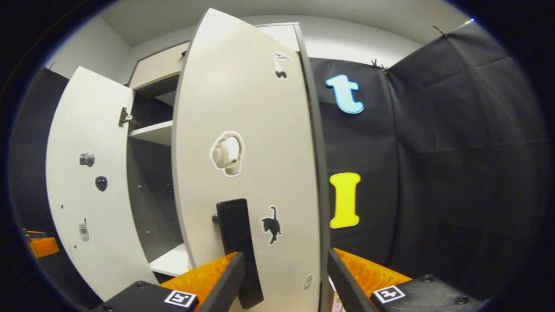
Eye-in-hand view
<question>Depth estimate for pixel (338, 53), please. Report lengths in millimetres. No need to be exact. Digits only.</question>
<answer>1016</answer>
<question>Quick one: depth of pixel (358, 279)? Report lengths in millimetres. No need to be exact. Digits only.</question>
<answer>77</answer>
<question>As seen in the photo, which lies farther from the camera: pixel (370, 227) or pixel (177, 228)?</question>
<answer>pixel (370, 227)</answer>
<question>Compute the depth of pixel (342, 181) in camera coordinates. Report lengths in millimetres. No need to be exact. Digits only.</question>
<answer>864</answer>
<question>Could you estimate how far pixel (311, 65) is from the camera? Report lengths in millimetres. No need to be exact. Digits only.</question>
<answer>966</answer>
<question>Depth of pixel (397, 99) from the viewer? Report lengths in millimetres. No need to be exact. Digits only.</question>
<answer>895</answer>
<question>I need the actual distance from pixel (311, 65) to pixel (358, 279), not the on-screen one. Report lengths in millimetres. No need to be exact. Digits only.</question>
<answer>1152</answer>
